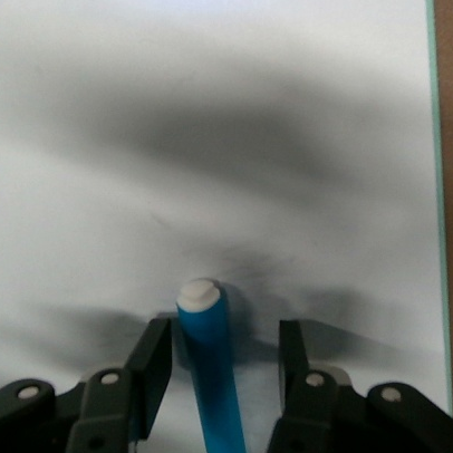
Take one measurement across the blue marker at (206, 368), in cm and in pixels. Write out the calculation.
Actual span ≈ 1.5 cm
Opposite edges: (191, 370), (233, 365)
Apparent span = √((233 - 191)² + (370 - 365)²) = 42 px
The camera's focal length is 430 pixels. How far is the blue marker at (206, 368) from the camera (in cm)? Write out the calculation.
Distance = focal length · actual span / apparent span = 430 · 1.5 / 42 = 15.4 cm
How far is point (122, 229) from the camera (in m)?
0.15
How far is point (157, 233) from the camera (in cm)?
15.4
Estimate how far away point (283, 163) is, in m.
0.15
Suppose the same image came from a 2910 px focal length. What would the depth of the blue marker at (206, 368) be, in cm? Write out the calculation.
Distance = focal length · actual span / apparent span = 2910 · 1.5 / 42 = 103.9 cm
